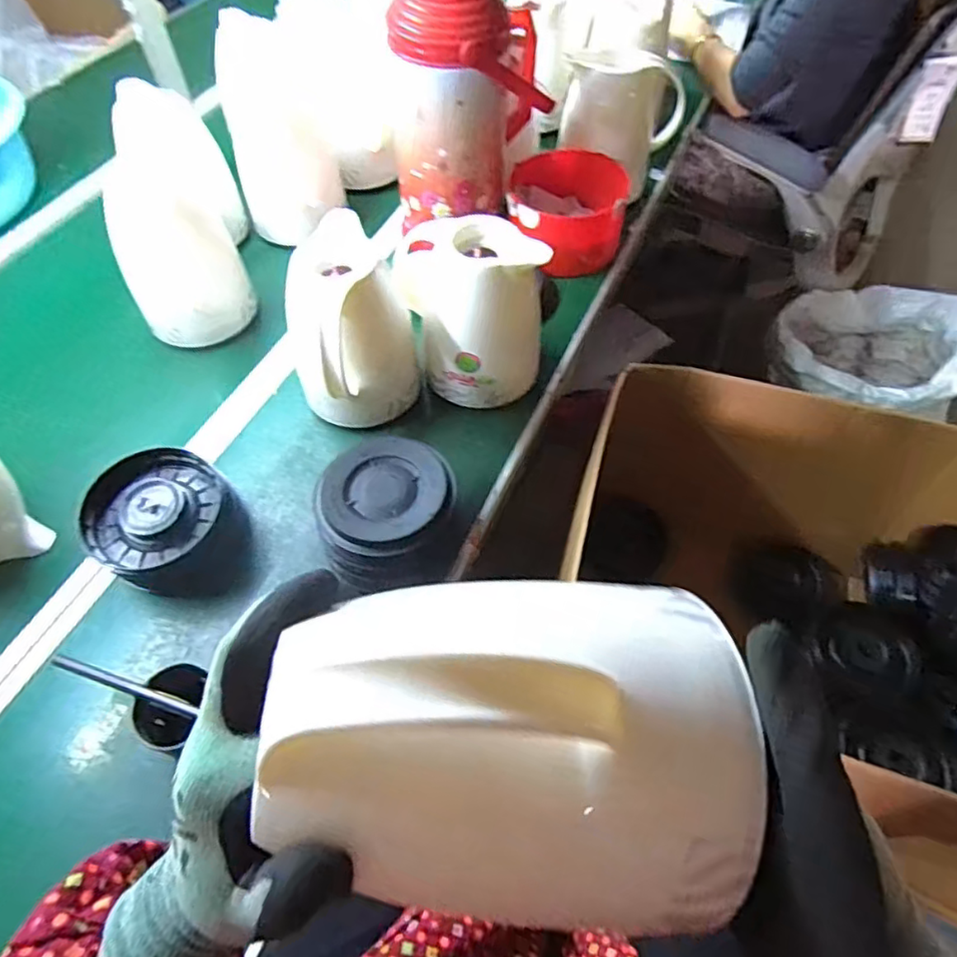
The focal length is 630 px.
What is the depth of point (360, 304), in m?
0.63
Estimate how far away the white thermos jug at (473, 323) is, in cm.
71.3
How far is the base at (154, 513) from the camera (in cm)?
61.5
